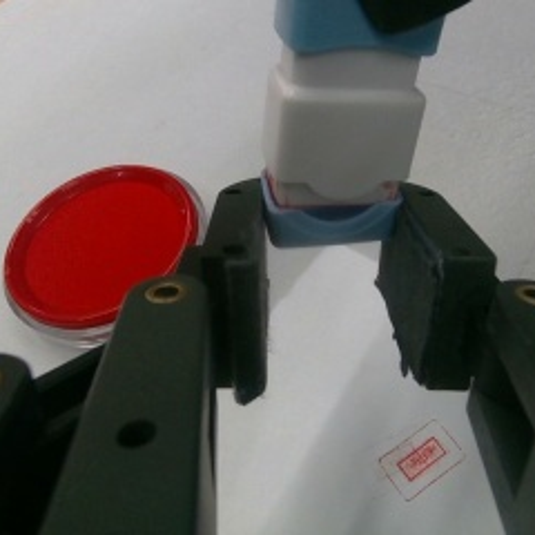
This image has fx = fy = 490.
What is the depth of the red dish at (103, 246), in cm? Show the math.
Physical span: about 7.7 cm
Edge pixels: (26, 319), (165, 171)
Apparent span = sqrt((165 - 26)^2 + (319 - 171)^2) = 203 px
Depth = focal length * physical span / apparent span = 490 * 7.7 / 203 = 18.6 cm
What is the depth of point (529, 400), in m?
0.066
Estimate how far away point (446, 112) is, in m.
0.222
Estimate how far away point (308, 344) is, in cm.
16.6
